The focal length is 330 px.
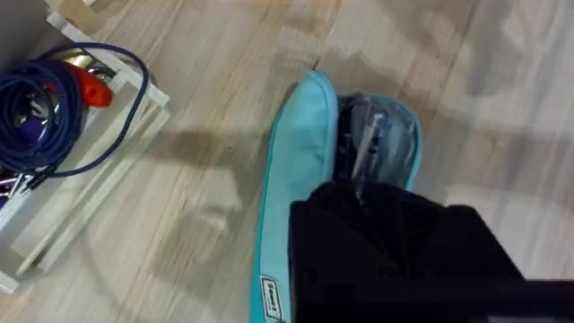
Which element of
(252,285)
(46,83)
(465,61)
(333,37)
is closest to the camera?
(46,83)

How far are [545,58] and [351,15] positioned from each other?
9.04 inches

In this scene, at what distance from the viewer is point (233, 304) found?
11.73 inches

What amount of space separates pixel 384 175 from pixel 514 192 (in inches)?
7.55

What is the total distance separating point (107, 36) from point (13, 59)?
0.264ft

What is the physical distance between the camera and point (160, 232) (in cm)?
29.2

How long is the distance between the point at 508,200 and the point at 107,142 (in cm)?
39.7

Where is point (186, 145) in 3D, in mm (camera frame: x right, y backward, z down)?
(-89, -300, -17)

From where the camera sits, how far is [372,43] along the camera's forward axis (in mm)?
334

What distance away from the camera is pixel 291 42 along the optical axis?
32.1cm

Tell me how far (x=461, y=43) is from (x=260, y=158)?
0.818 feet

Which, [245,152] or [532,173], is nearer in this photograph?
[245,152]

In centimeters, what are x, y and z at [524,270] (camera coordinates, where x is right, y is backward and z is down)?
(25.4, -34.6, 11.2)

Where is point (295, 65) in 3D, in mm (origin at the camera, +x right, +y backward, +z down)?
(11, -320, -98)

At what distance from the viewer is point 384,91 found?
0.333 metres

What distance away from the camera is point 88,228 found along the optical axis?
0.928 feet

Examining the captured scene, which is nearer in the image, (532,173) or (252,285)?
(252,285)

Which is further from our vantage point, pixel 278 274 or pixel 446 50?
pixel 446 50

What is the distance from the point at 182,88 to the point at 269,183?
0.401 ft

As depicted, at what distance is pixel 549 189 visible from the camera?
1.171 ft

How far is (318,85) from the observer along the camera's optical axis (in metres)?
0.246

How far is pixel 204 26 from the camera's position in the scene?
12.16 inches

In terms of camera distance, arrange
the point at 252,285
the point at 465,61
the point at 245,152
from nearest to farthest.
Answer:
1. the point at 252,285
2. the point at 245,152
3. the point at 465,61
